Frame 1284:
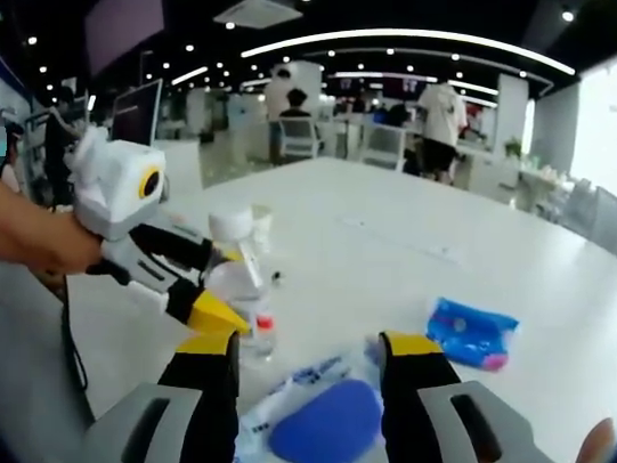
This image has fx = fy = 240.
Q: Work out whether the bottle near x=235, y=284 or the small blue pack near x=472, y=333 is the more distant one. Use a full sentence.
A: In this photo, of the bottle near x=235, y=284 and the small blue pack near x=472, y=333, the more distant one is the small blue pack.
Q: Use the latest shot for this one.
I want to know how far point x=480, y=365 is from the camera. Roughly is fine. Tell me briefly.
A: Looking through the camera, point x=480, y=365 is about 21cm away.
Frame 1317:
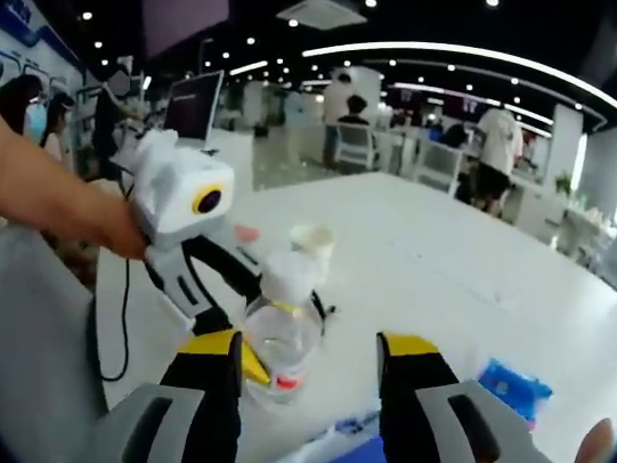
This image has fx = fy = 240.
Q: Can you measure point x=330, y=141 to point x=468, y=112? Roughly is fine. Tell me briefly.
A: A string stretched from point x=330, y=141 to point x=468, y=112 would measure 207cm.
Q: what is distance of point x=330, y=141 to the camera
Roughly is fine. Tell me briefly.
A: Along the camera's viewing axis, point x=330, y=141 is 351cm out.
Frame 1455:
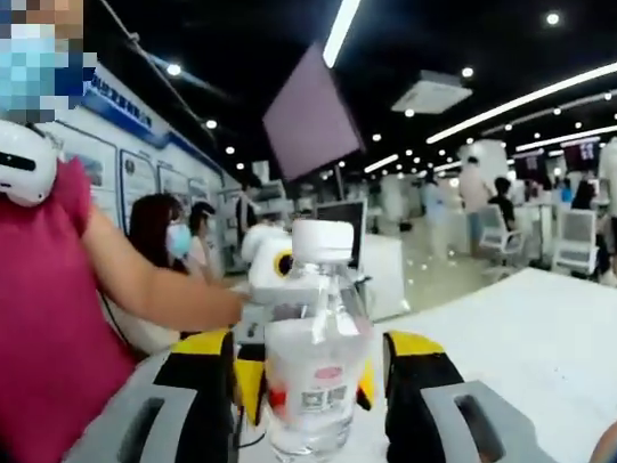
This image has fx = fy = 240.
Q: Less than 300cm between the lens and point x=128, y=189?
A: yes
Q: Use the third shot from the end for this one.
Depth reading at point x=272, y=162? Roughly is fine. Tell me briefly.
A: The photo places point x=272, y=162 at a depth of 369cm.
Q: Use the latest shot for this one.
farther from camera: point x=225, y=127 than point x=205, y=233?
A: yes
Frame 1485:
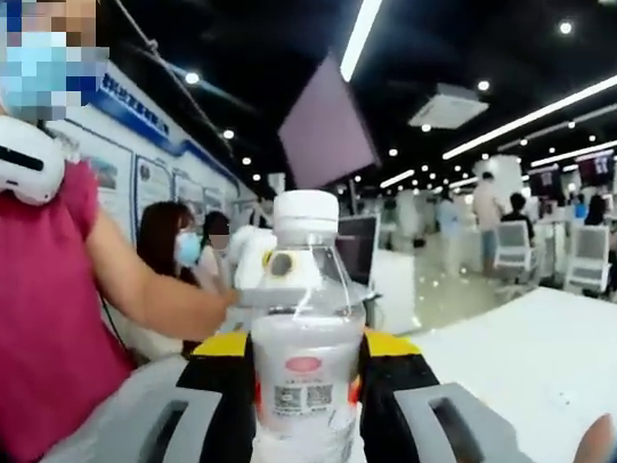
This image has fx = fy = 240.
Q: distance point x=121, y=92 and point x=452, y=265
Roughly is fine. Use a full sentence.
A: The segment joining point x=121, y=92 and point x=452, y=265 has a length of 499cm.
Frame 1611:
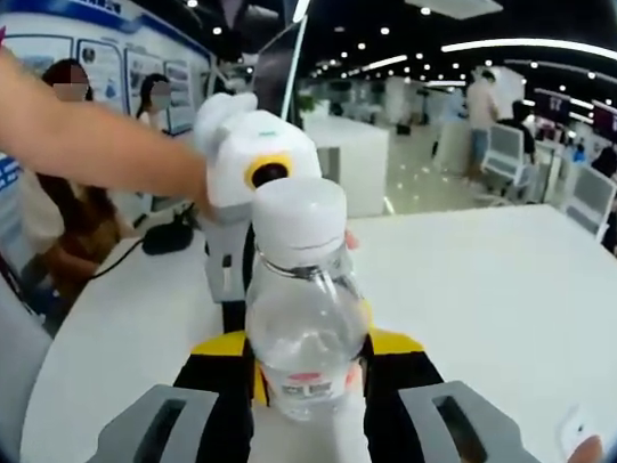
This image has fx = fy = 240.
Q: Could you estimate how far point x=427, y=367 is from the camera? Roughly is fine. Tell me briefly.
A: The z-distance from the camera to point x=427, y=367 is 7cm.
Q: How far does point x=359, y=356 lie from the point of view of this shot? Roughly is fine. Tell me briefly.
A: Point x=359, y=356 sits 9cm from the camera.
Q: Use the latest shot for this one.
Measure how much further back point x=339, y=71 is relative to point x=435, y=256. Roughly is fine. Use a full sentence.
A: The offset in depth of point x=339, y=71 relative to point x=435, y=256 is 371cm.
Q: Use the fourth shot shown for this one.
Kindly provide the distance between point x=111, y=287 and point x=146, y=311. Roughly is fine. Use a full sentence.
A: The direct distance between point x=111, y=287 and point x=146, y=311 works out to 7cm.
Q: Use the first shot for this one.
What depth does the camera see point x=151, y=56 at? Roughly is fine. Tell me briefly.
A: The camera is separated from point x=151, y=56 by 314cm.
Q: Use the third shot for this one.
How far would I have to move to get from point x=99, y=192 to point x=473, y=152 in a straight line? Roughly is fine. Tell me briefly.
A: Point x=473, y=152 lies at a distance from point x=99, y=192 of about 560cm.
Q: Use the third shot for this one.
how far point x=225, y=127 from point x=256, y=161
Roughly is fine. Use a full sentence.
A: The direct distance between point x=225, y=127 and point x=256, y=161 works out to 122cm.
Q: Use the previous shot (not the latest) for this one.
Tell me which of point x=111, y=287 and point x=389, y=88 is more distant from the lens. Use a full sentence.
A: Measured from the camera, the farther of point x=111, y=287 and point x=389, y=88 is point x=389, y=88.
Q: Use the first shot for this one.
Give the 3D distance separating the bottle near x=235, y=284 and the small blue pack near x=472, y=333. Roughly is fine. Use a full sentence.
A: A string stretched from the bottle near x=235, y=284 to the small blue pack near x=472, y=333 would measure 29cm.
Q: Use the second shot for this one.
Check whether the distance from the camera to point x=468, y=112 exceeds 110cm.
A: yes
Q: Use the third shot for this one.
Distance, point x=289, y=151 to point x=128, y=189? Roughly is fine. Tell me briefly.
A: The distance from point x=289, y=151 to point x=128, y=189 is 166cm.
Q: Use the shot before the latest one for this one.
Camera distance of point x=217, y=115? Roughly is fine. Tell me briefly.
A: From the lens, point x=217, y=115 is about 299cm away.
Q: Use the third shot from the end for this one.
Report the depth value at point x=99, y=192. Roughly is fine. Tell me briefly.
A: The depth of point x=99, y=192 is 126cm.
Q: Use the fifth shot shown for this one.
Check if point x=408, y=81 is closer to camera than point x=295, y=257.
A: no
